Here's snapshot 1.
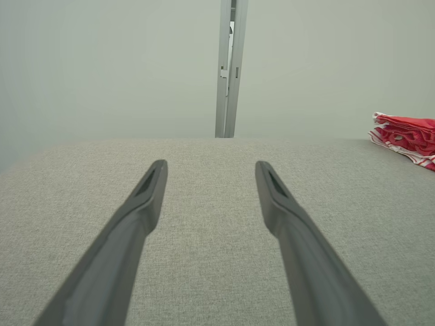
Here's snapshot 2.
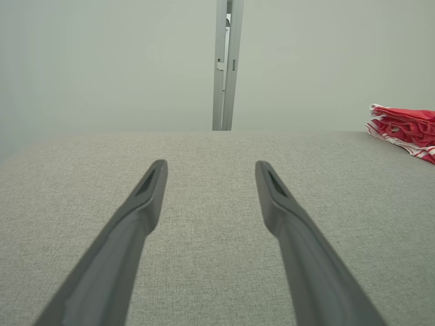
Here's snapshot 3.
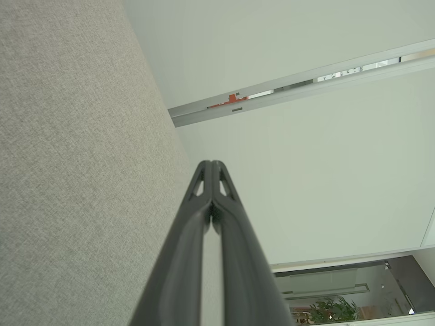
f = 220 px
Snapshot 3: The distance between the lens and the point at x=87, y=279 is 18 cm.
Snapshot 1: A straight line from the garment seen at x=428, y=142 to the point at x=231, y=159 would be 41 cm long.
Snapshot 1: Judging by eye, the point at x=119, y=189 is 33 cm from the camera.
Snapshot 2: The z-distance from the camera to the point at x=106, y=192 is 31 cm.
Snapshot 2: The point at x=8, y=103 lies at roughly 69 cm from the camera.
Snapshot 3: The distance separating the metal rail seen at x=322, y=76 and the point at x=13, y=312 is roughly 81 cm.
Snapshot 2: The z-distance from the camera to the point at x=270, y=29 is 72 cm.
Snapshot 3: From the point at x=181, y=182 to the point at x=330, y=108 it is 60 cm.
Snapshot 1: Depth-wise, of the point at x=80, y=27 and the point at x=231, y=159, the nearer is the point at x=231, y=159.
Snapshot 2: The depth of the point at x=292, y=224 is 8 cm.
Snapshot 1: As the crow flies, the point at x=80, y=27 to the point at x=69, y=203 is 61 cm.
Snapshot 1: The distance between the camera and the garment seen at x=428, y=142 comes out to 46 cm.
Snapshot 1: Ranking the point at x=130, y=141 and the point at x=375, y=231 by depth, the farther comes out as the point at x=130, y=141.
